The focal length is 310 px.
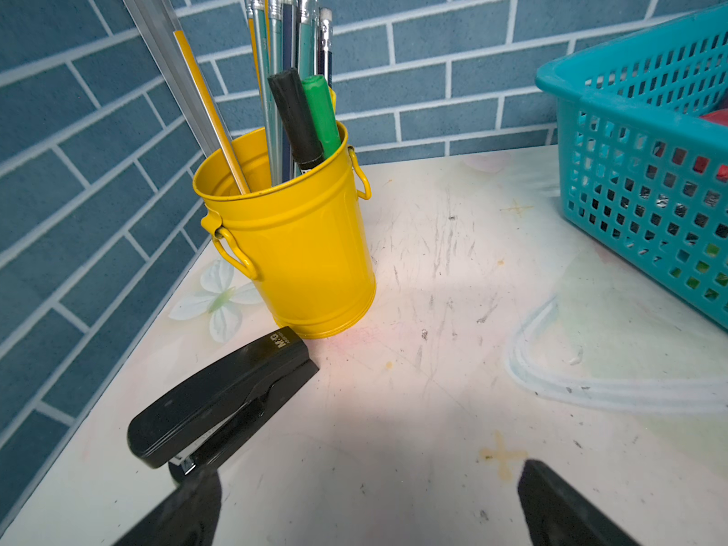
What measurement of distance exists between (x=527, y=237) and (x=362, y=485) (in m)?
0.229

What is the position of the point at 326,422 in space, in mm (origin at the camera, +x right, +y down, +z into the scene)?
(-24, 90, 190)

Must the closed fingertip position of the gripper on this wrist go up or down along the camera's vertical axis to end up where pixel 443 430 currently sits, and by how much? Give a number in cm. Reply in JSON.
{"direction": "down", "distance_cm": 2.9}

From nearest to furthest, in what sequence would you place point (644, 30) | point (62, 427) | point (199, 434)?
point (199, 434) < point (644, 30) < point (62, 427)

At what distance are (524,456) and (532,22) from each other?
38.3 centimetres

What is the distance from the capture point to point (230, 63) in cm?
39.9

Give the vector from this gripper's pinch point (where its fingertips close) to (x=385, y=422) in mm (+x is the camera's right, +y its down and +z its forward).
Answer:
(12, 29, 93)

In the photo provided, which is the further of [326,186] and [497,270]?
[497,270]

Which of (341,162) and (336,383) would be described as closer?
(341,162)

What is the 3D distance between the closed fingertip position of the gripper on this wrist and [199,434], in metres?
0.119

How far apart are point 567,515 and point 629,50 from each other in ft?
1.052

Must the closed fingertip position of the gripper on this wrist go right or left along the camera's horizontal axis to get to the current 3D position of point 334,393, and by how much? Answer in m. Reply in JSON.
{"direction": "left", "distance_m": 0.021}

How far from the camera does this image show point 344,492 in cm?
16.0

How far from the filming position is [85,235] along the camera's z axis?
1.021 feet

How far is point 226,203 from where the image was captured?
0.533 feet

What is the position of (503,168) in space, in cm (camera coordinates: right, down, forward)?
(15.9, -10.9, 35.4)

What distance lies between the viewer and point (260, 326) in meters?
0.259

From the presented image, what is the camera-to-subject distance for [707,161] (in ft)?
0.515

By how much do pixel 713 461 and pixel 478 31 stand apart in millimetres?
383

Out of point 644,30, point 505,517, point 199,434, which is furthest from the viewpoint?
point 644,30

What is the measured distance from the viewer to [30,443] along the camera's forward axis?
25.2cm

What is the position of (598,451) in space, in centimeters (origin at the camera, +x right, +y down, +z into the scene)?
(12.3, 8.7, 15.1)

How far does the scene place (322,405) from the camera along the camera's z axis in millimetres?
198

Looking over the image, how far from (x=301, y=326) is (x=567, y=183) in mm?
239

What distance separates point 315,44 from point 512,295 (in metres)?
0.202

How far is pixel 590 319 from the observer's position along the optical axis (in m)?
0.204

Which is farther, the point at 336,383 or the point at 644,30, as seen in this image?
the point at 644,30
